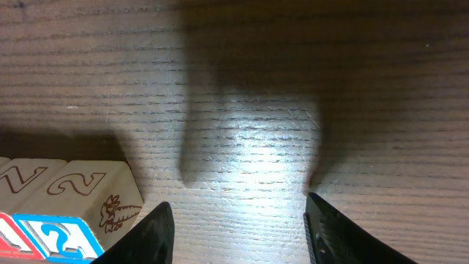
<question>If the gripper and the blue-lettered block at (62, 237) were listed in the camera's left-to-right order, would the blue-lettered block at (62, 237) come last?
[a] no
[b] yes</question>
<answer>a</answer>
<question>If something struck the blue-lettered block at (62, 237) on its left as seen in the photo, would the blue-lettered block at (62, 237) move toward the edge or the middle of the frame?
[a] the middle
[b] the edge</question>
<answer>a</answer>
<question>Would shoving the red-lettered block at (17, 246) rightward bring it closer to the middle of the picture?
[a] no
[b] yes</question>
<answer>b</answer>
